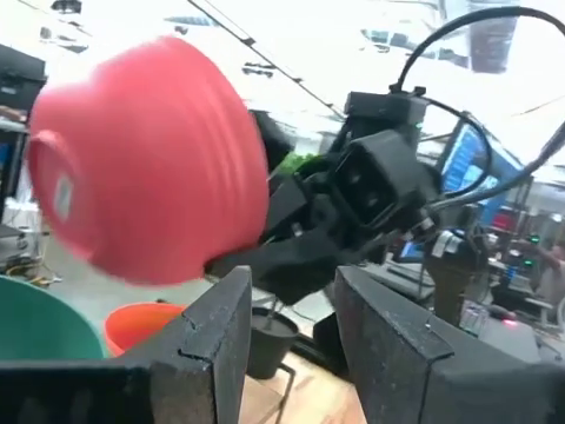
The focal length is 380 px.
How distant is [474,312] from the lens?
142.5 centimetres

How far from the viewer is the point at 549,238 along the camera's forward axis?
15.415ft

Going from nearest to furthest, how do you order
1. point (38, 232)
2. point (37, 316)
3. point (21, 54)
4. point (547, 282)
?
point (37, 316) < point (21, 54) < point (38, 232) < point (547, 282)

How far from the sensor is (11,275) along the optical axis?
2.56 meters

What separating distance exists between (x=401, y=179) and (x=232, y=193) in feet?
0.35

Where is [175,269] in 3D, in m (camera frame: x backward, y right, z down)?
(-0.190, -0.054, 0.029)

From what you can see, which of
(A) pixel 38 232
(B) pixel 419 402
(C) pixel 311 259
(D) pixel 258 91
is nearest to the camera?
(B) pixel 419 402

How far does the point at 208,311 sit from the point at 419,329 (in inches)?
1.57

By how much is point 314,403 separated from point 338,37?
14.675ft

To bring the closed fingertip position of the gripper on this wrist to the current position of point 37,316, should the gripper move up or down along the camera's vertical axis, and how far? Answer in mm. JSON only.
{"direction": "down", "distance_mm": 53}

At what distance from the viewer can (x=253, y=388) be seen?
41.4 cm

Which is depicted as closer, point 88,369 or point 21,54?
point 88,369

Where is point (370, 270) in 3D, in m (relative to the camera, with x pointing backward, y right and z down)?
(-1.283, 0.288, 0.194)

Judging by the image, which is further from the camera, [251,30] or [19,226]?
[251,30]

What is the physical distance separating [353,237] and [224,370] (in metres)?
0.19

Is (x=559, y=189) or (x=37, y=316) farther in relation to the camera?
(x=559, y=189)

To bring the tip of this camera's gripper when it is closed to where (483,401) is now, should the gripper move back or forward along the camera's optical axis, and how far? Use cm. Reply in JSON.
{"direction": "back", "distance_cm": 6.2}

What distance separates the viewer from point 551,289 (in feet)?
14.71

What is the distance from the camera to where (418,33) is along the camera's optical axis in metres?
3.97

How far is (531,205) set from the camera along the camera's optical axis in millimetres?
4735

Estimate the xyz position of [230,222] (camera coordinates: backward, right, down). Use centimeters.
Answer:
(-18.9, -2.6, 0.5)

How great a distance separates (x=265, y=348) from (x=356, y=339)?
0.64m

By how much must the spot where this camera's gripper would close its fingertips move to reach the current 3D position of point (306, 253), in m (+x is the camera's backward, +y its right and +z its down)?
(-0.121, 0.011, 0.005)

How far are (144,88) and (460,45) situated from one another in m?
4.45

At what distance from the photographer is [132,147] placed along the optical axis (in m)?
0.16

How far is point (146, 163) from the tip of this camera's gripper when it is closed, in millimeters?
92

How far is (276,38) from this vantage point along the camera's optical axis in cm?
472.6
